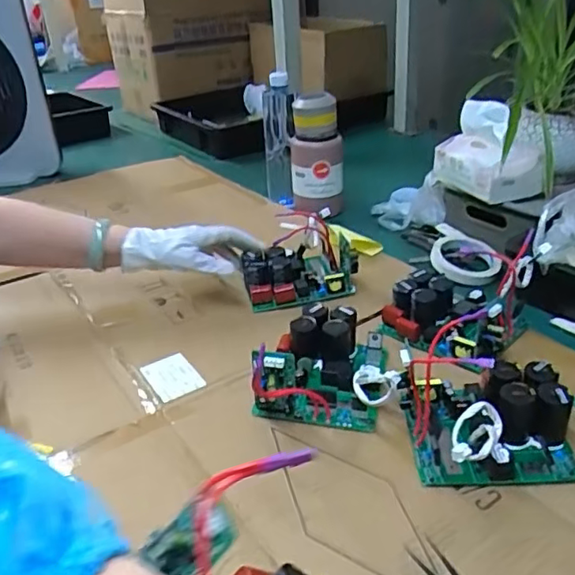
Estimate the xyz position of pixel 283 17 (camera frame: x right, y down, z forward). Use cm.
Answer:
(-1.0, -59.7, 129.6)

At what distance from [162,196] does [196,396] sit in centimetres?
66.1

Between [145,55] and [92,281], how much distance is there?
110.0 cm

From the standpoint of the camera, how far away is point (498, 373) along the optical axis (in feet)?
1.801

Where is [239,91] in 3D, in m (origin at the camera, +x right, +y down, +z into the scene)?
(-0.141, -0.578, 1.726)

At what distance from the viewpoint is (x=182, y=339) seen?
2.376 ft

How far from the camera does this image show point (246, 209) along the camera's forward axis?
3.717ft

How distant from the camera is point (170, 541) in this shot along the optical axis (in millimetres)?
303

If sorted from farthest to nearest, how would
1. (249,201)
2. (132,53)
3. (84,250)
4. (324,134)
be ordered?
(132,53), (249,201), (324,134), (84,250)

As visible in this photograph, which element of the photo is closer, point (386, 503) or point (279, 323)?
point (386, 503)

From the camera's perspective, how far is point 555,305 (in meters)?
0.712

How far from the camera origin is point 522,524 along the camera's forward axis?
46.6 centimetres

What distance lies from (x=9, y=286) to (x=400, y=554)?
2.213 ft

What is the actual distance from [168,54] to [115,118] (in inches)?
10.96

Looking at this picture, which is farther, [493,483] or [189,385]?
[189,385]

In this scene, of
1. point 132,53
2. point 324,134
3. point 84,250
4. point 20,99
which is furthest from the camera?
point 132,53

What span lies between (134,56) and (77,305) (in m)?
1.196

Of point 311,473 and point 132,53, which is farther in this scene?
point 132,53

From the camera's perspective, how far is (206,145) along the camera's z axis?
1.371 m

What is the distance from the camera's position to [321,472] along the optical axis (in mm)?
514

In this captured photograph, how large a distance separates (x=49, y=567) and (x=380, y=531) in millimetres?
292

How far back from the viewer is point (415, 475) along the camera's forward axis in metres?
0.511

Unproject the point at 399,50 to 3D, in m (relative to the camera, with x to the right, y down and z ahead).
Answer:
(0.284, -0.601, 1.487)
